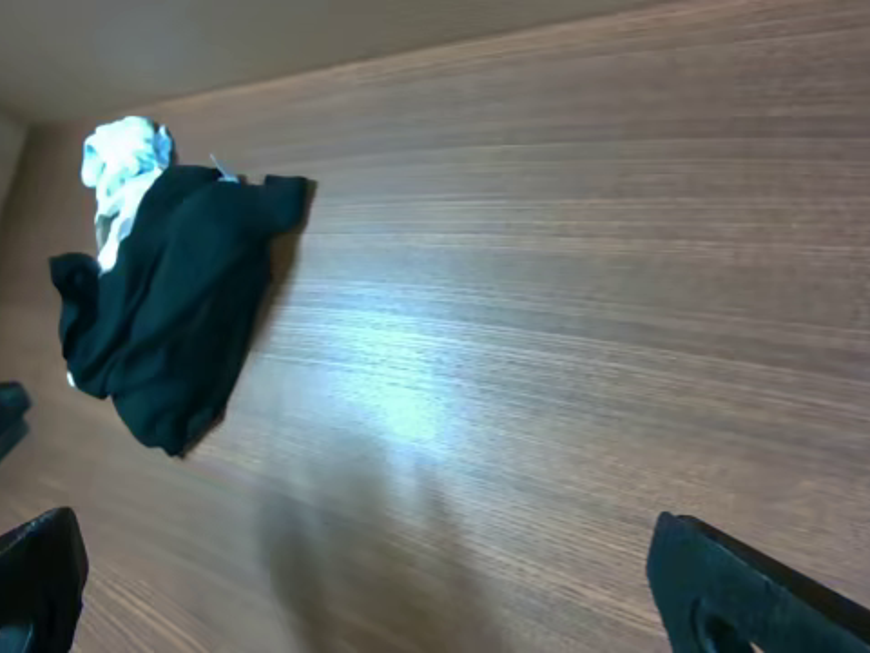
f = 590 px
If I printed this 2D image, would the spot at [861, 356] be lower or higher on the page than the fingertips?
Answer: higher
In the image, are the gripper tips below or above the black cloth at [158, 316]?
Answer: below
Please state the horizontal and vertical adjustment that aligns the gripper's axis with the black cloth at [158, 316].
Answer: 19.1 cm to the left / 12.9 cm down
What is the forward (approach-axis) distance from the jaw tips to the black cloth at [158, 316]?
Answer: 38.4 cm
